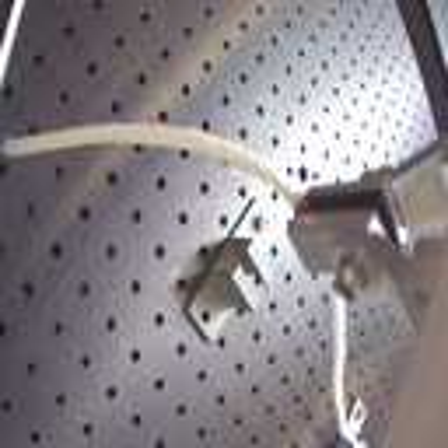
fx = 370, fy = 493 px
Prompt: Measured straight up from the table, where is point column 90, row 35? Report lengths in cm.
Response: around 0.0 cm

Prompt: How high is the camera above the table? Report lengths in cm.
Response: around 22.6 cm

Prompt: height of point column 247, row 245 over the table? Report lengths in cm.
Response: around 2.5 cm

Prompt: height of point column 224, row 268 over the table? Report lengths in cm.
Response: around 1.5 cm

